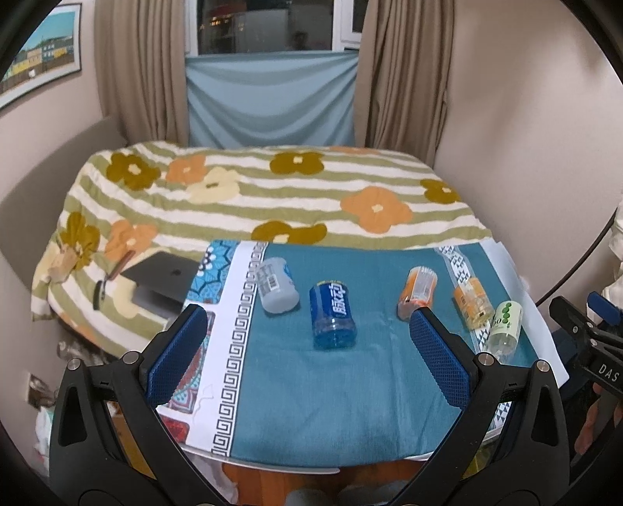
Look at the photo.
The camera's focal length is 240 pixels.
Input: After turning this image a quarter turn counterclockwise, is the laptop above or below the white bottle at pixel x=280, y=297?
Output: below
Input: For a time-of-flight sensor at the lens, would the laptop or the white bottle at pixel x=280, y=297 return its echo earlier? Answer the laptop or the white bottle at pixel x=280, y=297.
Output: the white bottle
Input: Once the image is turned upside down by a half-turn rotation, is the white bottle at pixel x=280, y=297 on the left or right of the laptop?
Output: left
Input: Suppose we store range-from-camera for the white bottle at pixel x=280, y=297 and the laptop. Which gets the maximum of the two ranges, the laptop or the white bottle at pixel x=280, y=297?
Output: the laptop
